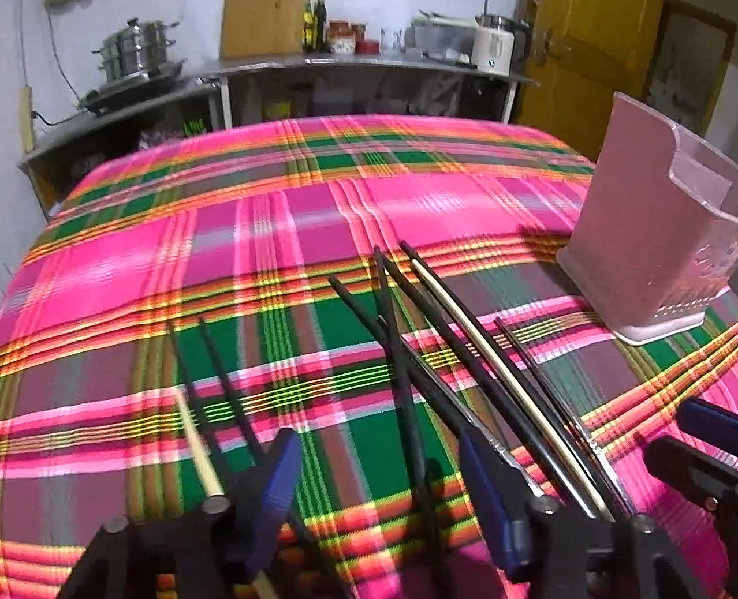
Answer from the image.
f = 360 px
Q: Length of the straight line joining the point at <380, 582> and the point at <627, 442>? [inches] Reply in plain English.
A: Just about 5.6 inches.
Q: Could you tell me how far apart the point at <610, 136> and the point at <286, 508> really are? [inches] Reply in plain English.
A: Roughly 10.3 inches.
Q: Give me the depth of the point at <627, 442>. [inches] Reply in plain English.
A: Looks like 5.5 inches.
